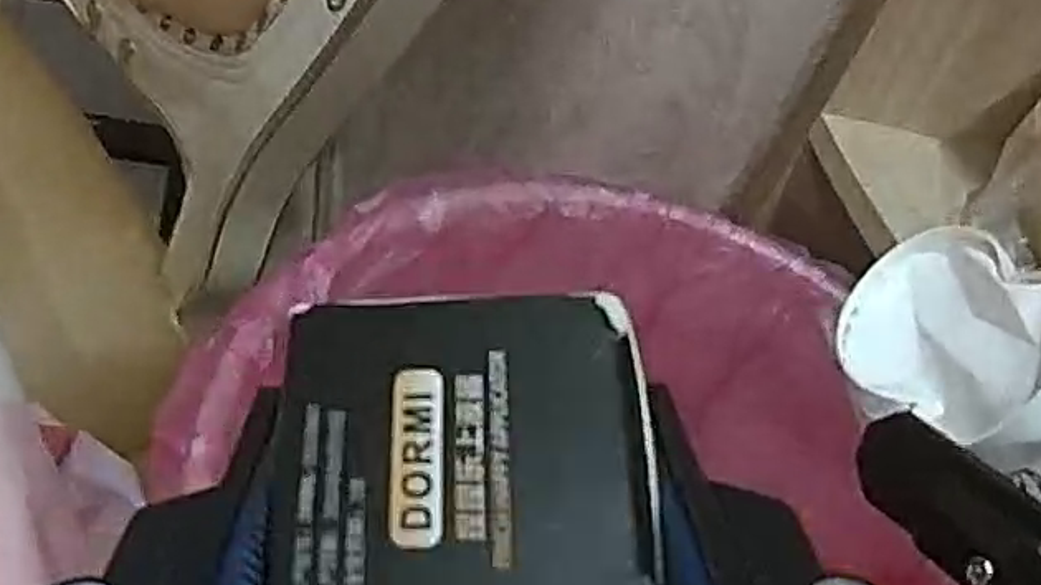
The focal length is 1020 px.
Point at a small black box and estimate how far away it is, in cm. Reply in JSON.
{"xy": [465, 544], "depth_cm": 9.6}
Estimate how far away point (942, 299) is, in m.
0.180
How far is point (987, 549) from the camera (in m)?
0.134
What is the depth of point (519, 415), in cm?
10.6
